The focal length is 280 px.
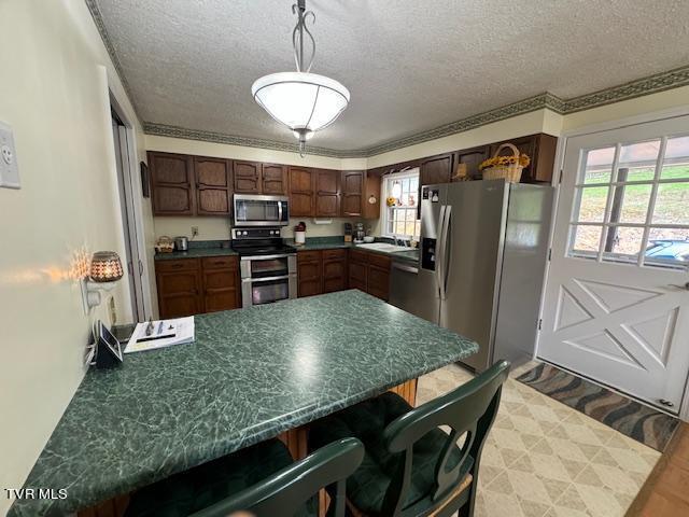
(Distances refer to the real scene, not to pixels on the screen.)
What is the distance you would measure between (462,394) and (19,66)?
4.32 ft

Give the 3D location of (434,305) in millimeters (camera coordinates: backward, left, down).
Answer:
(-2846, -900, 469)

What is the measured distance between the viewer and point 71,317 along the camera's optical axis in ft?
2.82

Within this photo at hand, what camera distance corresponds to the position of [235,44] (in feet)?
5.62

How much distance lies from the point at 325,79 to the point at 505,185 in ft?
5.82

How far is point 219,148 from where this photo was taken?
3.62 m

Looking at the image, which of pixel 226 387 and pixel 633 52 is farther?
pixel 633 52

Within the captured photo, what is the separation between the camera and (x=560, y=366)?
2.64 m

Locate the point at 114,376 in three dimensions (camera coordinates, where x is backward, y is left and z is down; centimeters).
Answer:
(-94, 76, 39)

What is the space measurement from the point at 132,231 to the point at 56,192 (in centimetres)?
175

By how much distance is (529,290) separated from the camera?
8.46 ft

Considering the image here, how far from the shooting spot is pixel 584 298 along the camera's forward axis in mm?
2451

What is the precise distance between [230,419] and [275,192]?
3565mm

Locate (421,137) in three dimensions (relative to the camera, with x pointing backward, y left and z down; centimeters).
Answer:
(-347, -94, -148)

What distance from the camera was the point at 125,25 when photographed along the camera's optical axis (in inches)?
60.9

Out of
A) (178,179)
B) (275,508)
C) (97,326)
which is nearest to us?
(275,508)

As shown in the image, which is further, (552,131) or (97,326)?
(552,131)

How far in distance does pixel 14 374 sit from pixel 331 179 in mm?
4132

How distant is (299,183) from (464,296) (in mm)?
2751

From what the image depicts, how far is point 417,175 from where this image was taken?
388 centimetres

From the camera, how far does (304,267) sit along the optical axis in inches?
159

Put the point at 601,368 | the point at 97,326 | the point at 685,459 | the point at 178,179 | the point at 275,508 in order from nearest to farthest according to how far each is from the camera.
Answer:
1. the point at 275,508
2. the point at 97,326
3. the point at 685,459
4. the point at 601,368
5. the point at 178,179

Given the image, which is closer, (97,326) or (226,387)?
(226,387)
